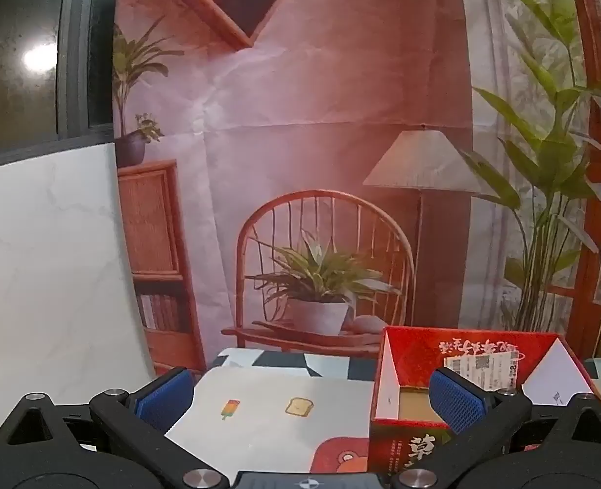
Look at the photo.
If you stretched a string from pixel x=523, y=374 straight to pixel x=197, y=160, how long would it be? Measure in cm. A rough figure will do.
Roughly 79 cm.
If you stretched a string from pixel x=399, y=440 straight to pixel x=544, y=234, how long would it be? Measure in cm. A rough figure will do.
Roughly 57 cm.
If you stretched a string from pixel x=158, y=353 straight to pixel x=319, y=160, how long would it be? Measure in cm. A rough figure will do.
Roughly 71 cm.
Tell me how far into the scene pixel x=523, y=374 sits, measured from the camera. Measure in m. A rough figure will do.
Roughly 0.50 m.
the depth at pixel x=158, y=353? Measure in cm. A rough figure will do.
Roughly 99 cm.
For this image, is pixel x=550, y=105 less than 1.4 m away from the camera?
Yes.
